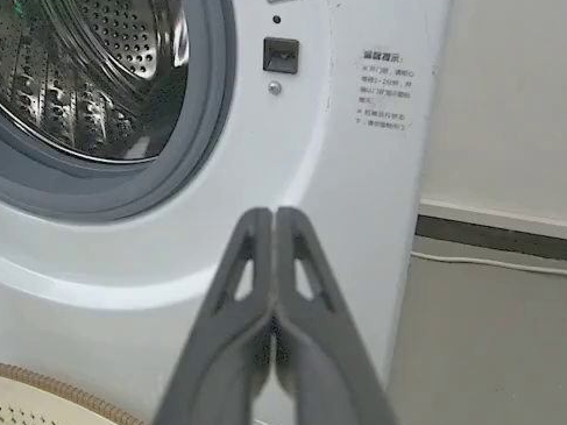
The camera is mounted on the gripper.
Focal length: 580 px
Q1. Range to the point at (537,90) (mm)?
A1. 824 mm

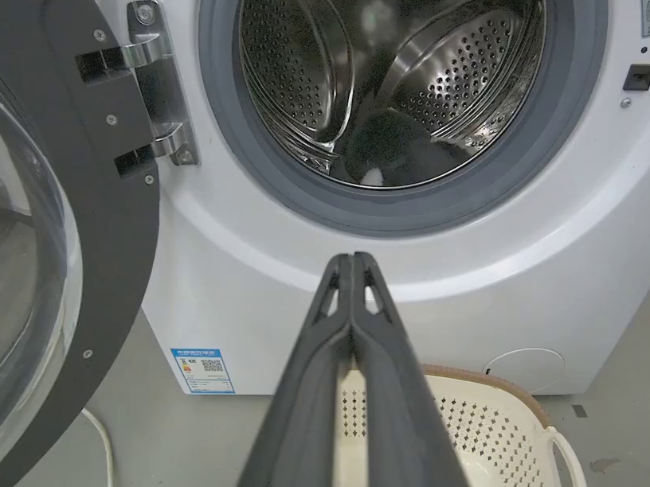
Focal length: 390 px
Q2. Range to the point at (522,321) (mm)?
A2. 467 mm

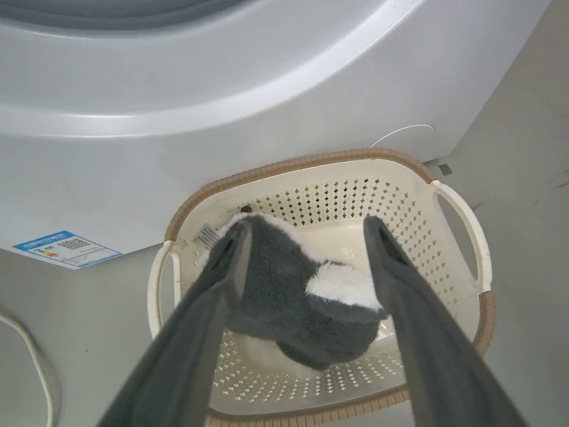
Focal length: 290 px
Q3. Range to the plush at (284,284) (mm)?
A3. 300 mm

